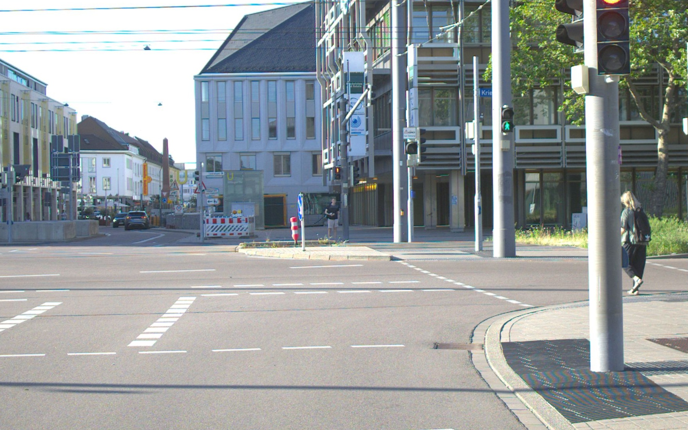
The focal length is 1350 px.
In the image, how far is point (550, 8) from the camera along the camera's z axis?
188 feet

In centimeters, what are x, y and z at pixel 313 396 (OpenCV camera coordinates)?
(-23, 138, 1037)

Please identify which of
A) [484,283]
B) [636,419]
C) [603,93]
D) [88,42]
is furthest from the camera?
[603,93]

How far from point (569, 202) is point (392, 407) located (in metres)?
66.9

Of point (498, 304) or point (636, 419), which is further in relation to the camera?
point (498, 304)

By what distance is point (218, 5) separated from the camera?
122ft

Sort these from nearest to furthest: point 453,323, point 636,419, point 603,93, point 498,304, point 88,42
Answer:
point 636,419, point 453,323, point 498,304, point 88,42, point 603,93

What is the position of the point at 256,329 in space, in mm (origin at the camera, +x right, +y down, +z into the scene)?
(-988, 1287, 15254)

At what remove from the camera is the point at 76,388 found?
10.6 meters

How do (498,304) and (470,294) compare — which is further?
(470,294)

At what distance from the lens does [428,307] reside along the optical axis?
18330 mm

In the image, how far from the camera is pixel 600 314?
17.1 meters

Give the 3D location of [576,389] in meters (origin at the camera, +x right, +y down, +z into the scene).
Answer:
(1.83, 1.37, 10.70)

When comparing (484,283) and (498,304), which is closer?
(498,304)

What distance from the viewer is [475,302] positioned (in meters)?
19.1

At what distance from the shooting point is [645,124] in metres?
67.6

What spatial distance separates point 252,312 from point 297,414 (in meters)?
8.49

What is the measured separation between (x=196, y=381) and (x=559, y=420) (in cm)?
328

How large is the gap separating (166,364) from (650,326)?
5830 mm

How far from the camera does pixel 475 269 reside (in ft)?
84.9

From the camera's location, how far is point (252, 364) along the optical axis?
12236 millimetres

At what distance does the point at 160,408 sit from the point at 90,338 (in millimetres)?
5022

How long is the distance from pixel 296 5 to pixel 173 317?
21405 mm
